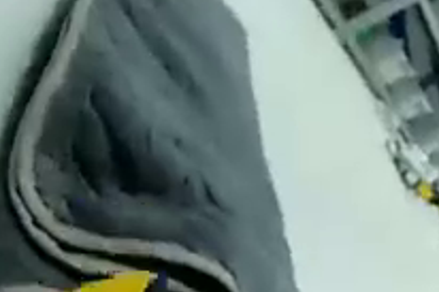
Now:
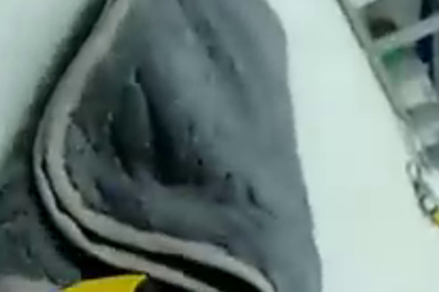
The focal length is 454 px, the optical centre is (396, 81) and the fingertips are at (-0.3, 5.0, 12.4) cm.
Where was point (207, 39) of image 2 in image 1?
[162, 53]
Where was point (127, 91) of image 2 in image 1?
[83, 114]
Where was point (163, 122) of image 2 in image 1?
[121, 138]
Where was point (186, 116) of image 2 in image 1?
[142, 130]
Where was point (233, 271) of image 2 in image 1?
[197, 266]
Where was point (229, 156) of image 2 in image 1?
[186, 162]
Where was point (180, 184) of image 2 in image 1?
[142, 192]
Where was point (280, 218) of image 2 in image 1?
[239, 214]
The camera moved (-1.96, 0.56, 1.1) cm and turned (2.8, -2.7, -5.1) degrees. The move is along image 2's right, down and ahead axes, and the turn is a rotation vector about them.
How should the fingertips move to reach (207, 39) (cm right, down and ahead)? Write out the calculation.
Match in image 1: (162, 53)
Lens distortion: too large to triangulate
Depth ≈ 23.8 cm
Right of the camera ≈ -10.5 cm
Down from the camera ≈ -2.4 cm
From the fingertips = (right, down, depth) − fingertips = (-10.5, -2.4, 23.8) − (-0.3, 5.0, 12.4) = (-10.2, -7.4, 11.4) cm
Between the fingers? no
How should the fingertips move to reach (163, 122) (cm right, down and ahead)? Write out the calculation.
Match in image 1: (121, 138)
Lens distortion: too large to triangulate
Depth ≈ 14.4 cm
Right of the camera ≈ -8.2 cm
Down from the camera ≈ 1.4 cm
From the fingertips = (right, down, depth) − fingertips = (-8.2, 1.4, 14.4) − (-0.3, 5.0, 12.4) = (-7.9, -3.6, 2.0) cm
Between the fingers? no
